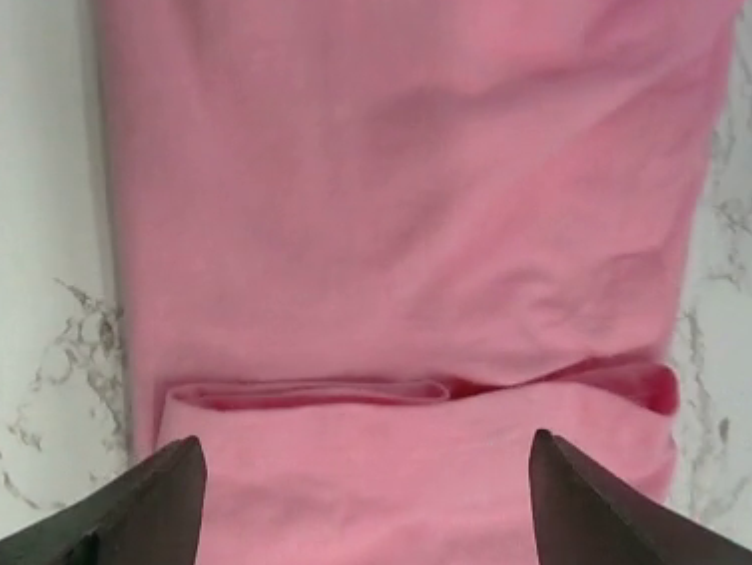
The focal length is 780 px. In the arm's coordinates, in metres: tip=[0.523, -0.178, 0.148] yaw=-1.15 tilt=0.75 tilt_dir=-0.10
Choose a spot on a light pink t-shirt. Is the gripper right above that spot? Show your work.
Light pink t-shirt: at (415, 100)
Spot straight below the gripper: (206, 323)
Gap right in the image ~ 0.077 m
Gap up in the image ~ 0.073 m
Image right, in the arm's axes = (cos(yaw), sin(yaw)) = (cos(-1.15), sin(-1.15)) = (0.408, -0.913)
Image up, in the arm's axes = (-sin(yaw), cos(yaw)) = (0.913, 0.408)
Move = gap right * image right + gap up * image up = 0.077 * (0.408, -0.913) + 0.073 * (0.913, 0.408) = (0.098, -0.041) m
New position = tip + move = (0.523, -0.178) + (0.098, -0.041) = (0.621, -0.219) m
Distance to move = sqrt(0.098**2 + (-0.041)**2) = 0.106 m
Lined up (within 0.02 m)? 0.106 >= 0.02, so no
